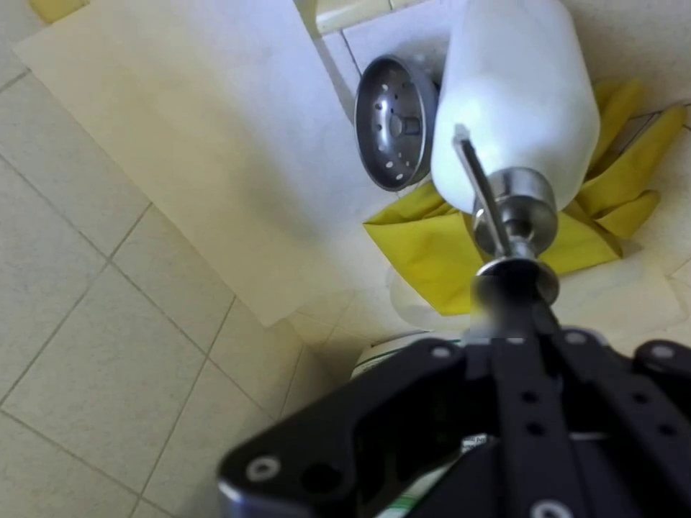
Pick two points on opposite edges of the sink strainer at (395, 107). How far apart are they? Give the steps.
Real size ≈ 8.0 cm
Endpoints: (385, 189), (402, 61)
Size in pixels = √((402 - 385)² + (189 - 61)²) = 129 px
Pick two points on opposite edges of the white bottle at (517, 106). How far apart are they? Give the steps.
Real size ≈ 6.7 cm
Endpoints: (439, 106), (596, 106)
Size in pixels = 596 - 439 = 157 px
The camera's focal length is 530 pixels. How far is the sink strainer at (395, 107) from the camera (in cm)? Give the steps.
Distance = focal length × real size / size in pixels = 530 × 8.0 / 129 = 32.9 cm
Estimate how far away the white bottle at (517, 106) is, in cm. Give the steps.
Distance = focal length × real size / size in pixels = 530 × 6.7 / 157 = 22.6 cm
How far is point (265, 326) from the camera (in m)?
0.49
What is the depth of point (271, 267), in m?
0.45
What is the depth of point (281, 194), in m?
0.40
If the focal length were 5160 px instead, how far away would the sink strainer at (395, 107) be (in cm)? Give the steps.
Distance = focal length × real size / size in pixels = 5160 × 8.0 / 129 = 320.0 cm
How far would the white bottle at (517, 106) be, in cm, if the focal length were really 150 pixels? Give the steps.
Distance = focal length × real size / size in pixels = 150 × 6.7 / 157 = 6.4 cm
